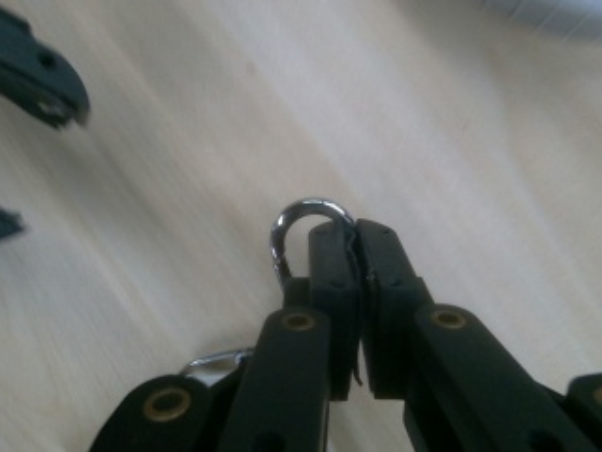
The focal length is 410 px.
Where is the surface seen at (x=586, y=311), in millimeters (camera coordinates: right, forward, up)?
(92, 129, -28)

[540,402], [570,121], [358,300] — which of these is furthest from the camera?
[570,121]

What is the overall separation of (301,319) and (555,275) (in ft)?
0.34

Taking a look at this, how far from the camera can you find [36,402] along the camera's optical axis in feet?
0.46

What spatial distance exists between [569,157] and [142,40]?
0.501ft

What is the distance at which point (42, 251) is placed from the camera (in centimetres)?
14.3

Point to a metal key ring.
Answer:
[301,226]

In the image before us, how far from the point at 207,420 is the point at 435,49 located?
5.33 inches

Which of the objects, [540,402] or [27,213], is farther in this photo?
[27,213]

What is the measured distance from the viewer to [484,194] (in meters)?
0.14

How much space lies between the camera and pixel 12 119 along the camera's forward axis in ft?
0.48

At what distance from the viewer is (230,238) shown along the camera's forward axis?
0.14 m

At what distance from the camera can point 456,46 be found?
5.47 inches

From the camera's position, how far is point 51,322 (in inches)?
5.55

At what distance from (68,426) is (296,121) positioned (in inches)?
5.09

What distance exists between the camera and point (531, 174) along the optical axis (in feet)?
0.44

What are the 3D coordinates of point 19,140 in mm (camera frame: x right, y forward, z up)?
(-99, 145, 30)
